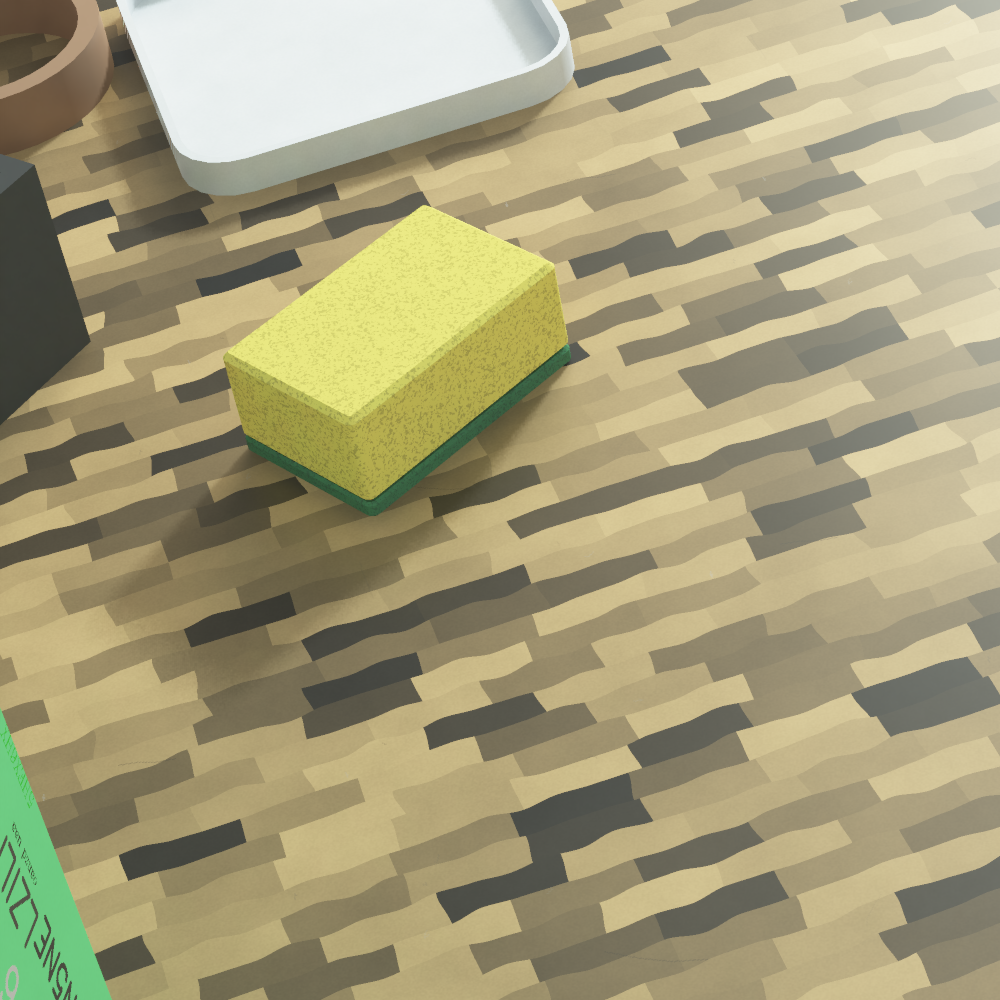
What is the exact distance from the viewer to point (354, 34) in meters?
1.165

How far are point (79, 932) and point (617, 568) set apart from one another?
255mm

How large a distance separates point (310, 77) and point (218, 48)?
0.046 m

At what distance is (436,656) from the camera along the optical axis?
35.94 inches

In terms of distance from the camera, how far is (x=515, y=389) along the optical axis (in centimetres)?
99.0

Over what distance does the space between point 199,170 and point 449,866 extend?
0.346 m

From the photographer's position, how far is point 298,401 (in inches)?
37.44

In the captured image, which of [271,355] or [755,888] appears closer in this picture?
[755,888]

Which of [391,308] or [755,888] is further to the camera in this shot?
[391,308]

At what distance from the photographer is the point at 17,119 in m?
1.139

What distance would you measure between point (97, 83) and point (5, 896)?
21.10 inches

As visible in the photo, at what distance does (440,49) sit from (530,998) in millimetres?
451

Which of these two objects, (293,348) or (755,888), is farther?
(293,348)

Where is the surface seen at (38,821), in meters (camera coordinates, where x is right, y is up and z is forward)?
(-0.105, -0.073, 0.702)

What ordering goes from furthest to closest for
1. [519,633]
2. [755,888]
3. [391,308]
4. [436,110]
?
[436,110], [391,308], [519,633], [755,888]

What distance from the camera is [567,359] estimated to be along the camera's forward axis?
100.3 centimetres

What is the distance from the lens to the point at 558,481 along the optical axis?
3.157ft

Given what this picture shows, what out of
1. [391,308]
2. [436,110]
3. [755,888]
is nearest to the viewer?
[755,888]

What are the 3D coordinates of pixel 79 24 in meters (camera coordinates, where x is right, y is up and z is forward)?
(-0.159, 0.179, 1.161)

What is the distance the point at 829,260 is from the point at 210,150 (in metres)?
0.242

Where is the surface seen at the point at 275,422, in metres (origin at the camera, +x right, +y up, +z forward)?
(-0.071, 0.024, 0.971)

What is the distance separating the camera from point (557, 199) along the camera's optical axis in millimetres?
1072

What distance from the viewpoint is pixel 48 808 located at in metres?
0.892
